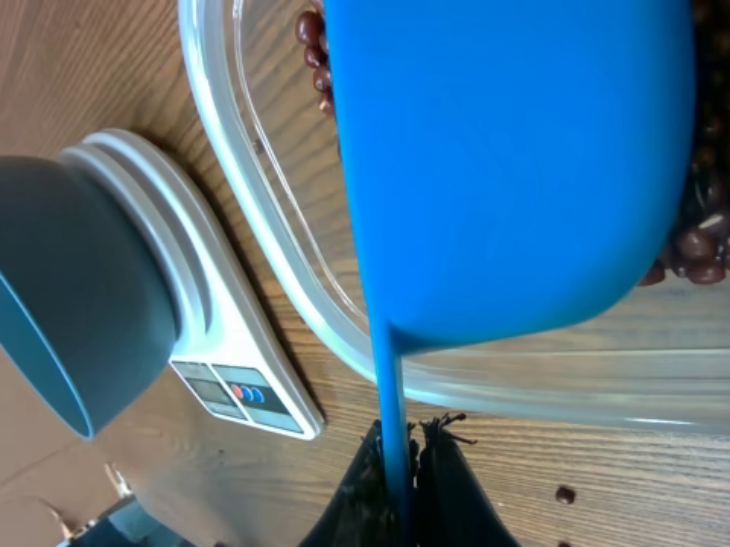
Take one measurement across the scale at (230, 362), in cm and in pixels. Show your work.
Actual size ~ 21.5 cm
Edge pixels: (105, 130), (268, 430)
Size in the image = sqrt((268 - 105)**2 + (430 - 130)**2) = 341 px
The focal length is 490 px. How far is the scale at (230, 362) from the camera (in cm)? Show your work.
Distance from the camera = focal length * actual size / size in the image = 490 * 21.5 / 341 = 30.9 cm
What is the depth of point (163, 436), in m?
0.602
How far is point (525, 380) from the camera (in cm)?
19.8
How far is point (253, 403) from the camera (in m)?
0.332
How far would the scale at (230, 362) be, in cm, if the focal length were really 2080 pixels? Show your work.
Distance from the camera = focal length * actual size / size in the image = 2080 * 21.5 / 341 = 131.1 cm
